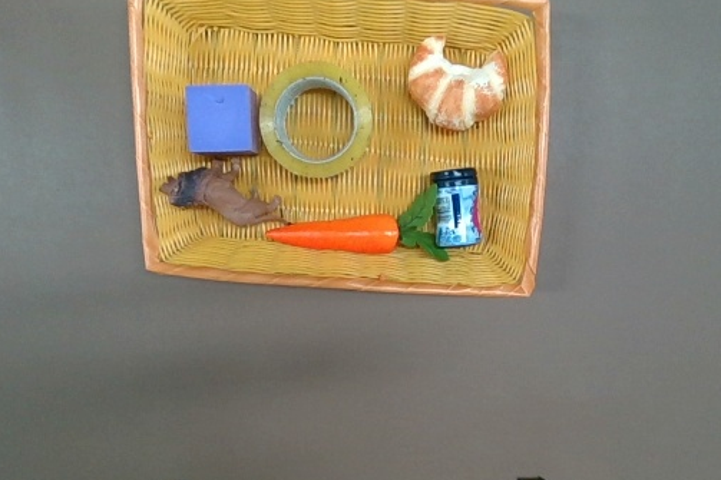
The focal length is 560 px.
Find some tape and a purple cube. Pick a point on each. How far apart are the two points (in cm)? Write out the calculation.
Tape: at (307, 76), depth ≈ 53.6 cm
Purple cube: at (221, 112), depth ≈ 53.0 cm
Gap in the image plane ≈ 8.9 cm
Depth gap = 53.6 - 53.0 = 0.6 cm
Total distance = sqrt(gap in the image plane^2 + depth gap^2) = sqrt(8.9^2 + 0.6^2) = 8.9 cm
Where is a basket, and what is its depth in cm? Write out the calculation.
Location: (202, 26)
Edges: (135, 122), (547, 146)
Span in pixels = sqrt((547 - 135)^2 + (146 - 122)^2) = 413 px
Physical span ≈ 39.5 cm
Depth = focal length * physical span / span in pixels = 560 * 39.5 / 413 = 53.6 cm
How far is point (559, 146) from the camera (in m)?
0.597
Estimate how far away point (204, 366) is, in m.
0.633
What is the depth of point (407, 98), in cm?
58.7
